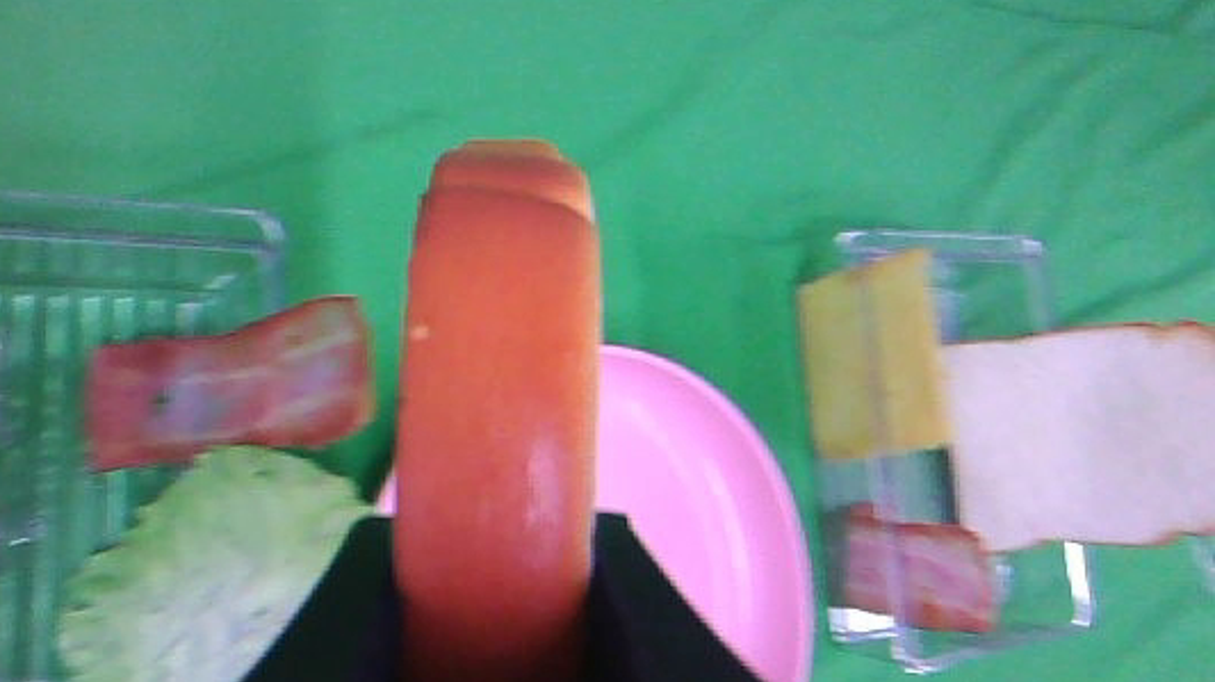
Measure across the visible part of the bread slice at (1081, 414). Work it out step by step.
Actual size: about 10.0 cm
Endpoints: (1077, 329), (1087, 541)
Size in the image = sqrt((1087 - 1077)^2 + (541 - 329)^2) = 212 px
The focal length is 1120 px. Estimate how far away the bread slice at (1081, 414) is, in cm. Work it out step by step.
Depth = focal length * actual size / size in the image = 1120 * 10.0 / 212 = 52.8 cm
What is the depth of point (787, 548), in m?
0.485
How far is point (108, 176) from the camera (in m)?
0.399
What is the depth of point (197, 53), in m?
0.425
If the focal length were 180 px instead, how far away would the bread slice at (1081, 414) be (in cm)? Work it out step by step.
Depth = focal length * actual size / size in the image = 180 * 10.0 / 212 = 8.5 cm
